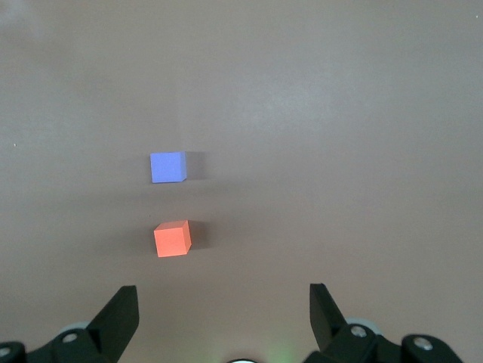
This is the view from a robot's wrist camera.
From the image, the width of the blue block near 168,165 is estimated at 7 centimetres.
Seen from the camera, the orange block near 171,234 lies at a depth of 62 centimetres.
